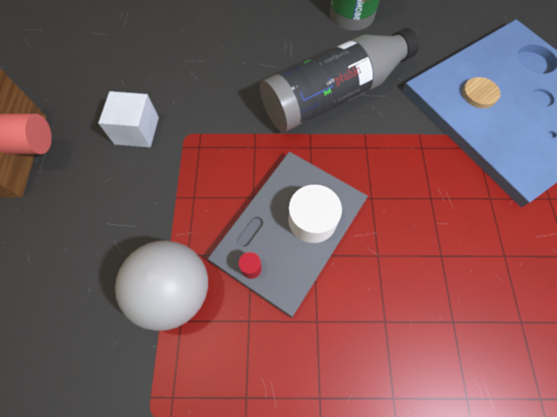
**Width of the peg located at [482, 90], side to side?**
Roughly 3.5 cm.

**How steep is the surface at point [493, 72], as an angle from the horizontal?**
Roughly 0 deg.

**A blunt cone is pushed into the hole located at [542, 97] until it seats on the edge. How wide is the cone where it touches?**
Roughly 2.3 cm.

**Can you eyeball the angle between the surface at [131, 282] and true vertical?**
Roughly 67 deg.

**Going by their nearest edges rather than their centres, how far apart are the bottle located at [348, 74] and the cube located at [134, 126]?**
Roughly 10.7 cm.

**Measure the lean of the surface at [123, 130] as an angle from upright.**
Roughly 0 deg.

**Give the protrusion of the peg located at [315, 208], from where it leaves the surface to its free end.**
Roughly 2.7 cm.

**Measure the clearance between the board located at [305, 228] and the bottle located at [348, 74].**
Roughly 2.1 cm.

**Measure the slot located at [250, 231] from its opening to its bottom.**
Roughly 0.4 cm.

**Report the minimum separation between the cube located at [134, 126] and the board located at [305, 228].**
Roughly 12.2 cm.

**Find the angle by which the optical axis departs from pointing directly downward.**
Roughly 23 deg.

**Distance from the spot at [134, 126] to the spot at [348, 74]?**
Roughly 20.4 cm.

